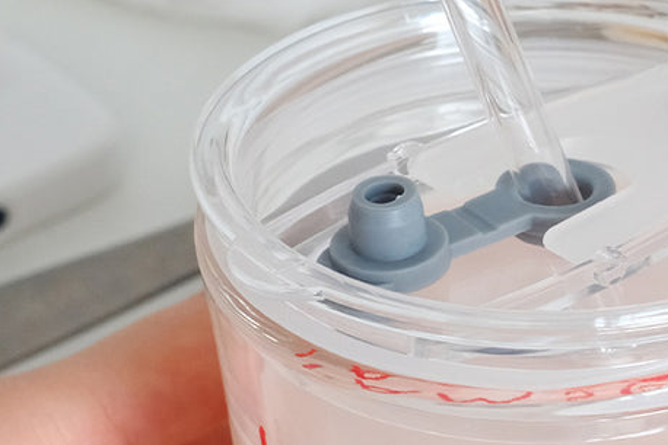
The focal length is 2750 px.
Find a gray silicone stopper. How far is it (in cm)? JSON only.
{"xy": [442, 237], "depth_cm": 30.4}
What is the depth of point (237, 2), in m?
0.558
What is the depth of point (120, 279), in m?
0.462
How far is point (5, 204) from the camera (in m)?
0.488
